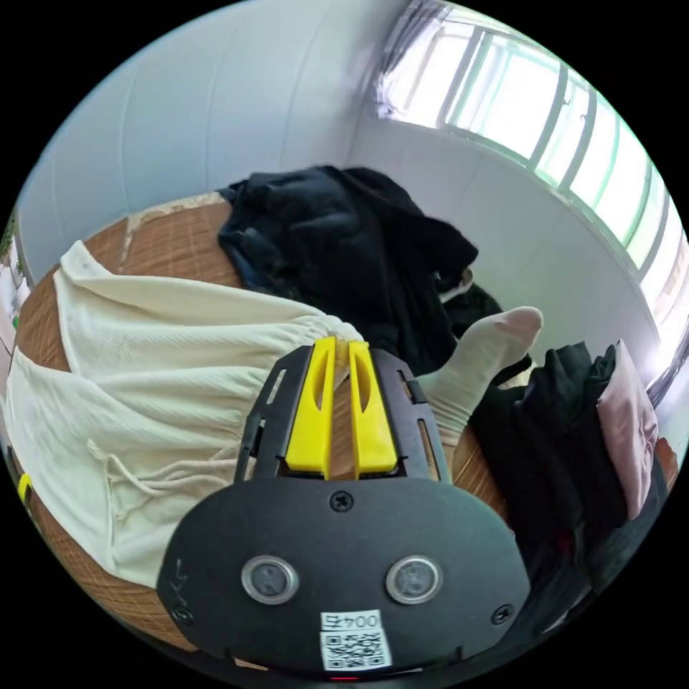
1. how far away is the spot at pixel (x=246, y=260) from the spot at pixel (x=520, y=374)
(Unit: centimetres) Tell me briefly.
Close to 70.4 cm.
2. I'm wondering how far the spot at pixel (x=411, y=324) is from the spot at pixel (x=504, y=401). (Unit: centimetres) Tell me briefly.
Roughly 22.1 cm.
3. Measure how far the spot at pixel (x=279, y=197) and the spot at pixel (x=357, y=302) are from each other. (Unit: centimetres) Answer in a sentence.
I get 29.9 cm.
4. How far away from the viewer does the spot at pixel (x=520, y=374) sit? (Unit: centimetres) Answer in a sentence.
The spot at pixel (x=520, y=374) sits about 40.8 cm away.
5. How far from the camera would you say the spot at pixel (x=411, y=324) is? (Unit: centimetres) Tell me briefly.
33.5 cm.
6. Estimate how far from the lens the spot at pixel (x=246, y=260) is. (Unit: centimetres) Answer in a sentence.
That's 35.3 cm.
